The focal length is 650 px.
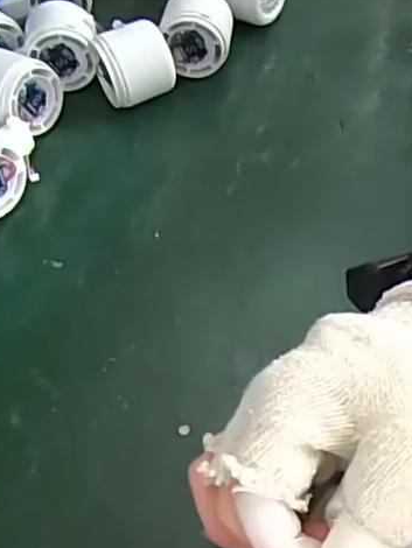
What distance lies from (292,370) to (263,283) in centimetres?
17.3

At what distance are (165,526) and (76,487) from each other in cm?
5.4

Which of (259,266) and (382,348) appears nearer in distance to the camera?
(382,348)

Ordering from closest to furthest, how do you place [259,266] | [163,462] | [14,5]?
1. [163,462]
2. [259,266]
3. [14,5]

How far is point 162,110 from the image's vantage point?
543 millimetres

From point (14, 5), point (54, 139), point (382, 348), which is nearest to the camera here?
point (382, 348)

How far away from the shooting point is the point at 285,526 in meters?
0.23

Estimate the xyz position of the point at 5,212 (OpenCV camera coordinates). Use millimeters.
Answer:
(-144, -45, 487)

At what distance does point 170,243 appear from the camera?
1.483 ft

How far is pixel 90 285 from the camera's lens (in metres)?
0.43

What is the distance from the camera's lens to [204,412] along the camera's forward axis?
1.211 ft

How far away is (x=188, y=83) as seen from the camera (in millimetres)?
562

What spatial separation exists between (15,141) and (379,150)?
0.27 metres

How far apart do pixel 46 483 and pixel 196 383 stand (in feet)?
0.31

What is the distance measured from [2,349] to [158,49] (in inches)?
10.31

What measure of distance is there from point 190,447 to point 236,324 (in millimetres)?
83

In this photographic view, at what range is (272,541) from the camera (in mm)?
227

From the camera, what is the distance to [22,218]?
49.1cm

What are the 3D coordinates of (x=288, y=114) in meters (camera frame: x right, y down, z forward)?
(0.068, -0.129, 0.517)

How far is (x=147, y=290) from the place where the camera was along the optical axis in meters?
0.43

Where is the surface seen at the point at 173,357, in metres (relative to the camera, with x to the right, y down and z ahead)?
(-0.019, 0.050, 0.396)

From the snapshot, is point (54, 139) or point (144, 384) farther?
point (54, 139)

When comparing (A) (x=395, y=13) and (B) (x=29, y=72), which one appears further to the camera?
(A) (x=395, y=13)
